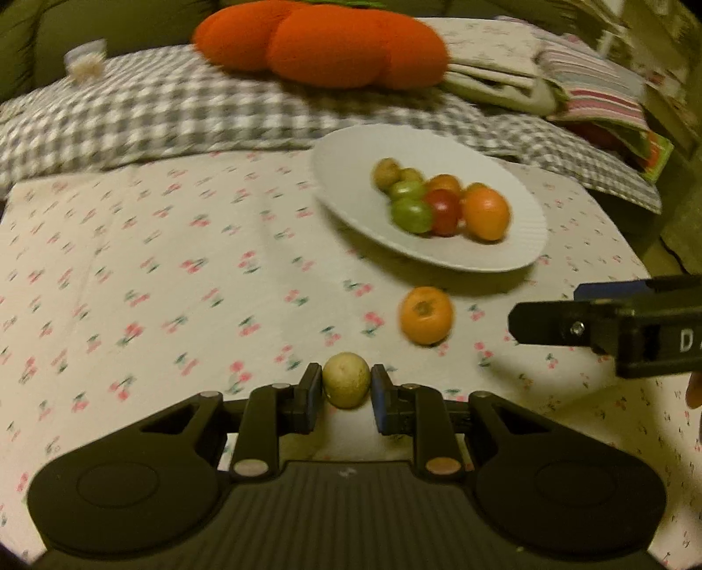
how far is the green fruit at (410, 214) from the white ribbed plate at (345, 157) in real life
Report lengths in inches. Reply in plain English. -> The white ribbed plate at (345, 157) and the green fruit at (410, 214) are 3.7 in apart.
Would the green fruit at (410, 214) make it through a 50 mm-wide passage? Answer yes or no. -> yes
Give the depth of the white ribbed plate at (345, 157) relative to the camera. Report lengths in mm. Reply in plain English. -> Along the camera's viewing axis, the white ribbed plate at (345, 157) is 279 mm out.
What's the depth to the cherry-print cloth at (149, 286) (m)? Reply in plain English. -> The cherry-print cloth at (149, 286) appears at a camera distance of 0.196 m.
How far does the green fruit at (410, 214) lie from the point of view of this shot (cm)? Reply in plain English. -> From the lens, the green fruit at (410, 214) is about 23.2 cm away.
